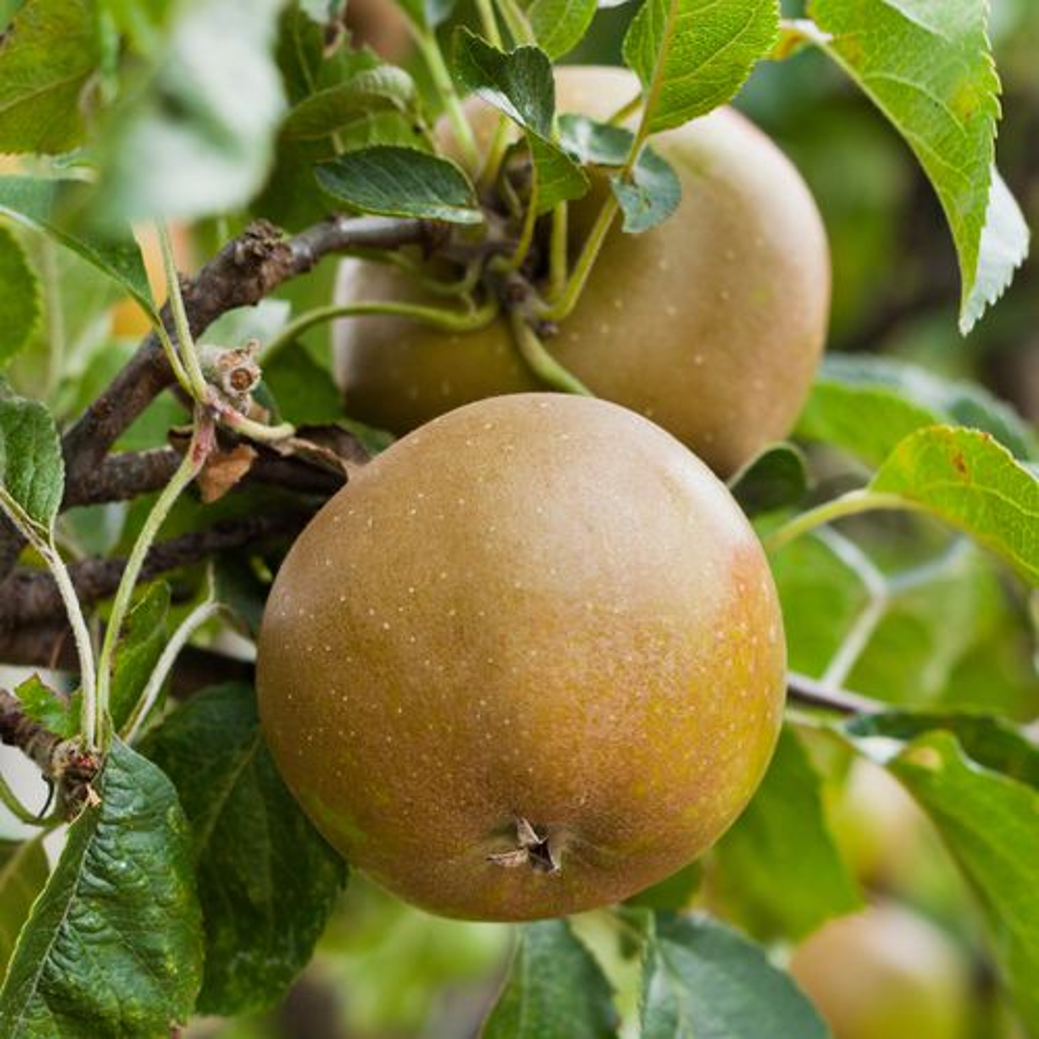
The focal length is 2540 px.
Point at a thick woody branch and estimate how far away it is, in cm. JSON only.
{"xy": [221, 296], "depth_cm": 36.7}
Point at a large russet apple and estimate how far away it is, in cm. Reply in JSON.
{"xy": [524, 659], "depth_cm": 33.4}
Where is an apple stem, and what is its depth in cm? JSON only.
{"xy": [543, 360], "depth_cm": 39.4}
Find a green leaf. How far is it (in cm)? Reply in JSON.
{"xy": [244, 853], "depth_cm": 39.0}
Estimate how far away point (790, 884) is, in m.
0.499
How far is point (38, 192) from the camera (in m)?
0.358
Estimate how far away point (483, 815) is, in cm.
34.3
